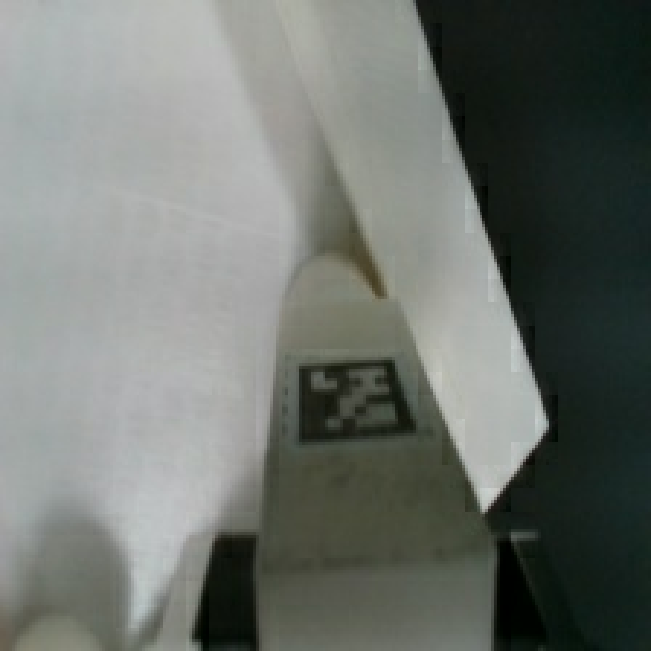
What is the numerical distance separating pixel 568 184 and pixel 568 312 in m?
0.025

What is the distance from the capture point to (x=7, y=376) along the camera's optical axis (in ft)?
0.458

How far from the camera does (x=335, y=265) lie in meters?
0.140

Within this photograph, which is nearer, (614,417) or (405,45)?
(405,45)

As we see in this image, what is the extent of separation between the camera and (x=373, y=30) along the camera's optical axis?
11.1 cm

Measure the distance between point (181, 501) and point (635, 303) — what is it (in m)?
0.162

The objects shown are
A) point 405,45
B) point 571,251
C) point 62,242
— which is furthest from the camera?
point 571,251

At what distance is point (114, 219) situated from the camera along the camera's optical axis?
0.136 meters

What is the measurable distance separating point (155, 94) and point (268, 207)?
37 millimetres

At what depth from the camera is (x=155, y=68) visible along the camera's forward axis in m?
0.131

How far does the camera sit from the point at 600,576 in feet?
0.591

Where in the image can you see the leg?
(356, 408)

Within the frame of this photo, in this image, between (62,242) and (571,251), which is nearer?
(62,242)

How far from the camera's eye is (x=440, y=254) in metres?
0.122

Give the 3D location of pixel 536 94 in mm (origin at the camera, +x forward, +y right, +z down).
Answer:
(148, 66, -41)

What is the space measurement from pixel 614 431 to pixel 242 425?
13.6 centimetres

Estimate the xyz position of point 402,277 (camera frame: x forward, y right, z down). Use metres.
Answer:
(0.122, 0.019, -0.006)

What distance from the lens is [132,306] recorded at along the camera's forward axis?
0.462 ft

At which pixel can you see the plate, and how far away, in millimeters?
[146,292], 141 millimeters
